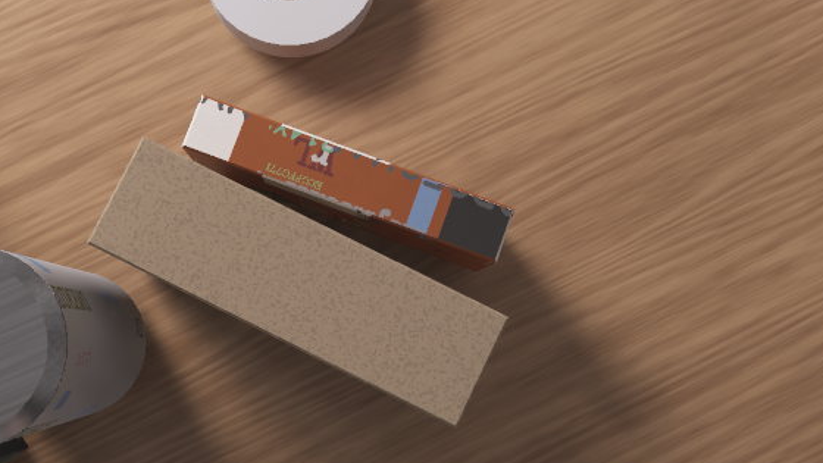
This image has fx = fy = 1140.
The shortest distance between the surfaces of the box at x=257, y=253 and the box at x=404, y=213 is 0.5 centimeters.
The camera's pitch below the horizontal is 84 degrees.
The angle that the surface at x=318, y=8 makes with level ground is 0 degrees.
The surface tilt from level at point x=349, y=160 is 0 degrees.
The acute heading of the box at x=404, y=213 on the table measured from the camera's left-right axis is 20 degrees.
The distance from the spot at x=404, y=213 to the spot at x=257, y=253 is 5.7 centimeters.
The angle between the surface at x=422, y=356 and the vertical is 90 degrees.
